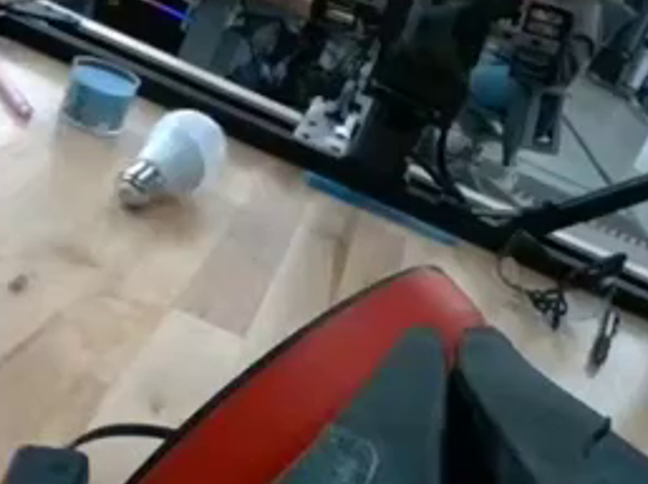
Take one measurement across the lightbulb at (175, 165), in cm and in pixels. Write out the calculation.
True span: about 4.9 cm
Opposite edges: (144, 145), (201, 183)
Span in the image = sqrt((201 - 144)^2 + (183 - 145)^2) = 69 px
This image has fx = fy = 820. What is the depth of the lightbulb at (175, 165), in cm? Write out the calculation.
Depth = focal length * true span / span in the image = 820 * 4.9 / 69 = 58.2 cm
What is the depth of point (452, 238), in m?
0.775
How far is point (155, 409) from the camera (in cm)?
37.6
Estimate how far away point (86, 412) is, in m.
0.356
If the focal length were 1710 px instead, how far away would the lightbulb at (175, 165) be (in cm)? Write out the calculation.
Depth = focal length * true span / span in the image = 1710 * 4.9 / 69 = 121.4 cm
